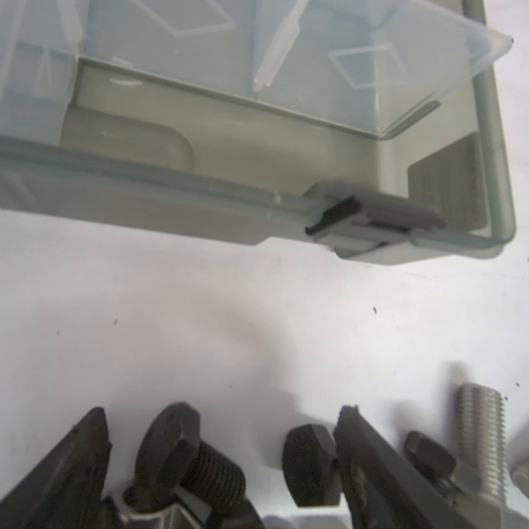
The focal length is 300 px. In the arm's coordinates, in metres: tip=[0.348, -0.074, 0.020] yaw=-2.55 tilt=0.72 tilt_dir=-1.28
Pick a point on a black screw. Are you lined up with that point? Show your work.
Black screw: at (192, 462)
Where the gripper would land if it went straight down: (210, 416)
Offset right in the image ≈ -0.009 m
Offset up in the image ≈ -0.007 m
Image right, in the arm's axes = (cos(yaw), sin(yaw)) = (cos(-2.55), sin(-2.55)) = (-0.830, -0.558)
Image up, in the arm's axes = (-sin(yaw), cos(yaw)) = (0.558, -0.830)
Move = offset right × image right + offset up × image up = -0.009 × (-0.830, -0.558) + (-0.007) × (0.558, -0.830) = (0.004, 0.011) m
Target = tip + move = (0.348, -0.074) + (0.004, 0.011) = (0.352, -0.063) m
Distance to move = √(0.004² + 0.011²) = 0.012 m
Lined up (within 0.02 m)? 0.012 < 0.02, so yes
